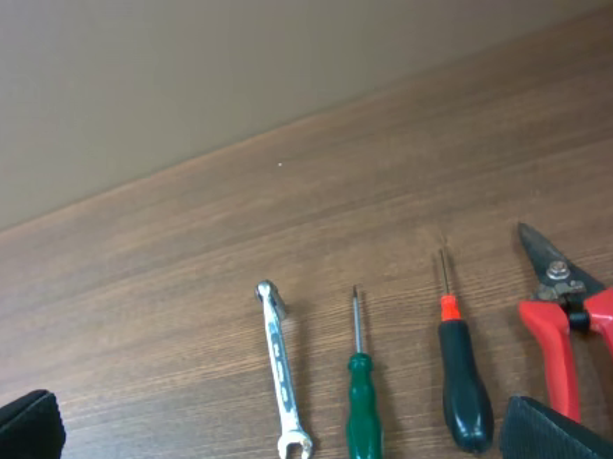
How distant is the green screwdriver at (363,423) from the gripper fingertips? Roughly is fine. around 0.16 m
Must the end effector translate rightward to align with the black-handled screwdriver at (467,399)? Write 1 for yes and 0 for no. 1
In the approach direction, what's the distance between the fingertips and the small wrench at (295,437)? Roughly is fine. around 0.12 m
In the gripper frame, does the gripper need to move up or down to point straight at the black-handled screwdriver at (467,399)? down
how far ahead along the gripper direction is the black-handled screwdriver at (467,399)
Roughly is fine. around 0.10 m
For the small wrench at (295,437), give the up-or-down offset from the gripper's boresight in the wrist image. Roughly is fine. down by 0.14 m
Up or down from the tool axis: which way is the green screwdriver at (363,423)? down
